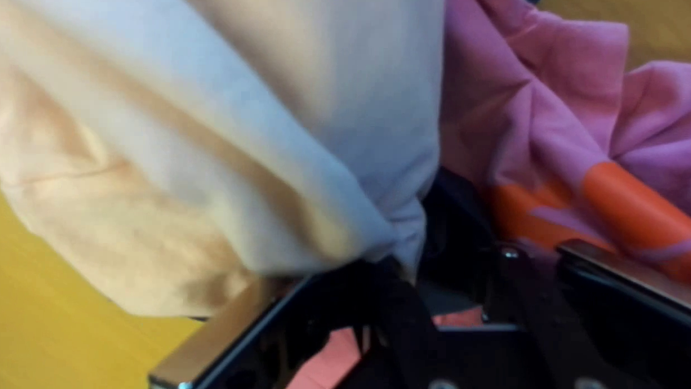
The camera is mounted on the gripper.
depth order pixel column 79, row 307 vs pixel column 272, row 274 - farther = pixel column 79, row 307
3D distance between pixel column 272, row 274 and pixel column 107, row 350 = 24.7 centimetres
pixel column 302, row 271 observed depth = 11.3 centimetres
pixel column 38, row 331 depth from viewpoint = 29.6 centimetres
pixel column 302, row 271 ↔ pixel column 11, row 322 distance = 30.1 centimetres
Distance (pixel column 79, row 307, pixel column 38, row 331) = 5.1 centimetres
